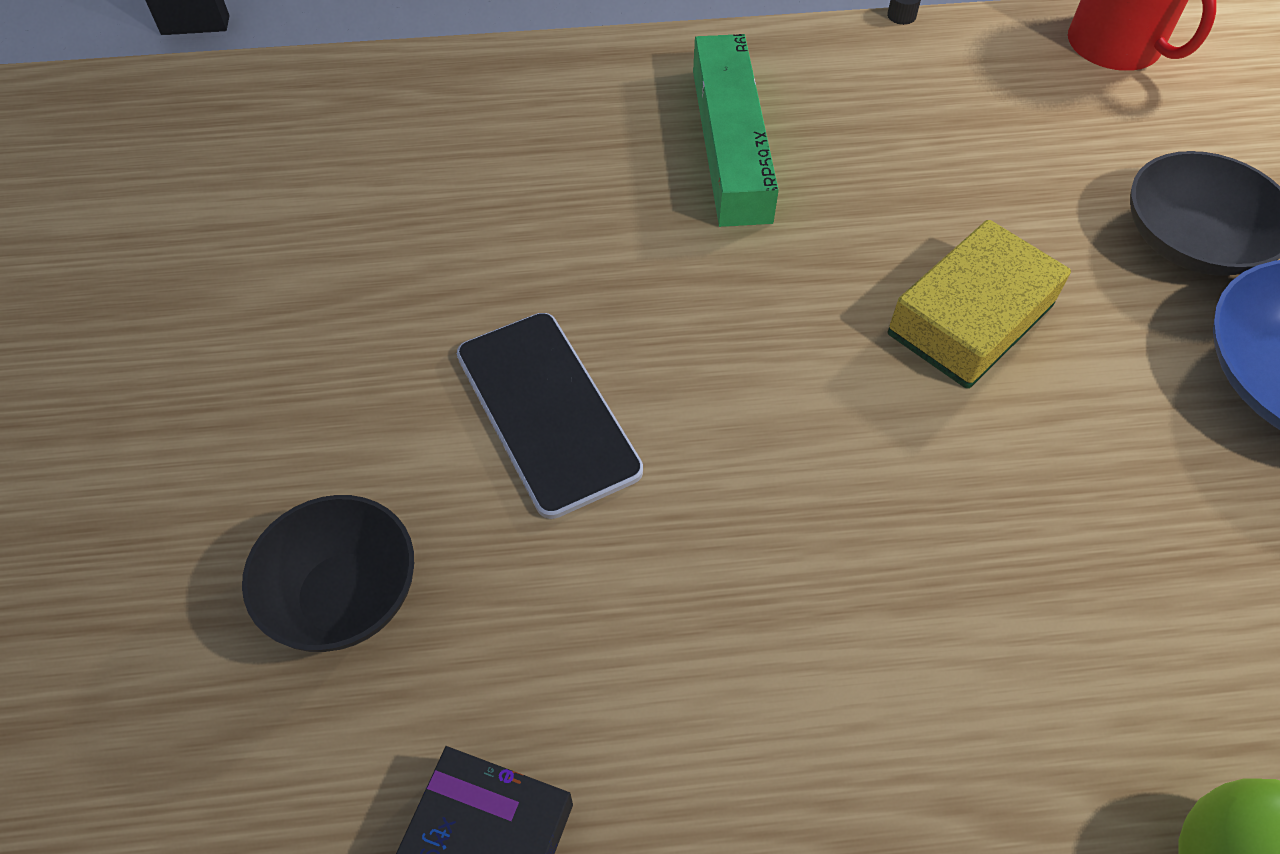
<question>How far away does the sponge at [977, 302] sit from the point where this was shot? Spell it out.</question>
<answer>Seventy centimetres.</answer>
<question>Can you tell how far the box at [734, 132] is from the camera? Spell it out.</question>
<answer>Eighty centimetres.</answer>
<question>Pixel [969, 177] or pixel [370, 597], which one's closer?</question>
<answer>Pixel [370, 597].</answer>
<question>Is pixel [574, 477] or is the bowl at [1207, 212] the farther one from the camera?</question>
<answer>The bowl at [1207, 212].</answer>
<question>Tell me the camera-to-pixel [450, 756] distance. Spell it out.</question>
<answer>Fifty-four centimetres.</answer>
